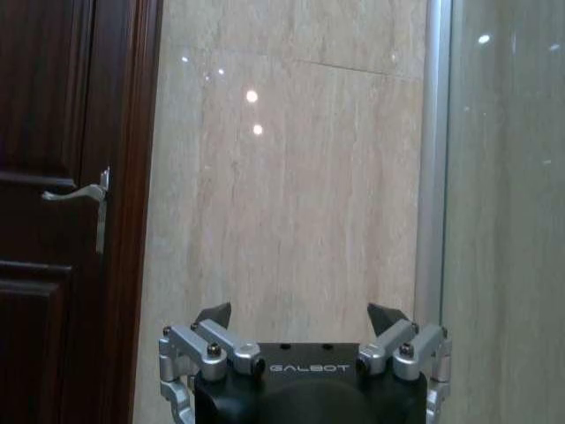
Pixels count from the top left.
> Depth estimate for the surface at (342, 322), please. Report lengths in cm. Round it. Write numbers in words.
Fifty-four centimetres
> What depth does the camera see the surface at (358, 355) at, in cm? Round it. Write numbers in words.
Thirteen centimetres
> I want to know how far the surface at (312, 72) is from the camera. Report lengths in cm. Round it. Write numbers in words.
Fifty-five centimetres
> How far off is the surface at (265, 323) from whoever took this picture, in cm? Round it. Write numbers in words.
Fifty-three centimetres
